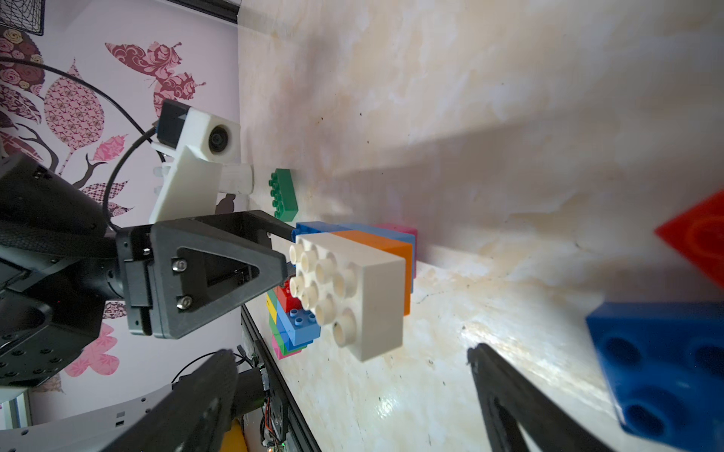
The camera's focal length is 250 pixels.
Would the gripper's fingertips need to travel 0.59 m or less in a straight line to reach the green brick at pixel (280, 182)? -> yes
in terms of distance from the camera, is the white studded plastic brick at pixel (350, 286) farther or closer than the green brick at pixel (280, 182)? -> closer
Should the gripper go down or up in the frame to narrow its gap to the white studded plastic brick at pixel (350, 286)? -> up
